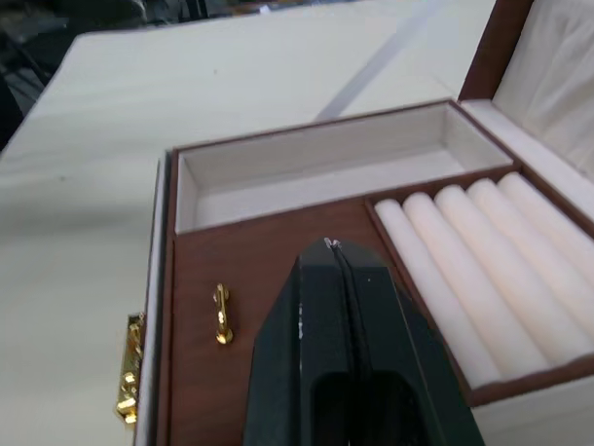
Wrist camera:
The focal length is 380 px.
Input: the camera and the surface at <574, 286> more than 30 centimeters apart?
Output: No
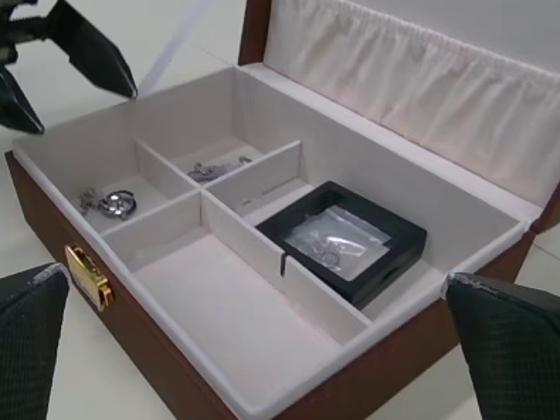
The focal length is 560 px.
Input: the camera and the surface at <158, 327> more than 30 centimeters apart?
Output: No
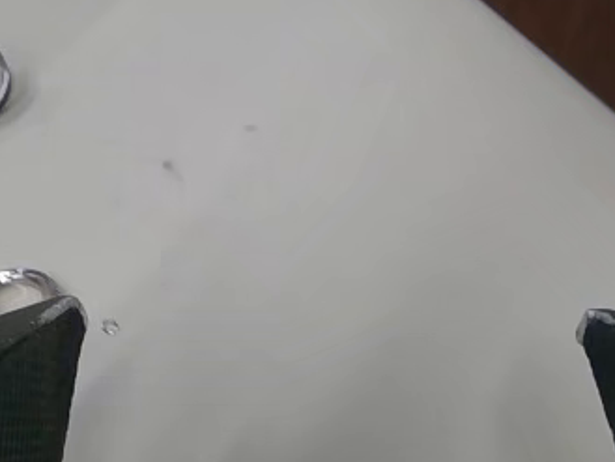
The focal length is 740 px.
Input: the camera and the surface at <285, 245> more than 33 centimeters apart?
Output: No
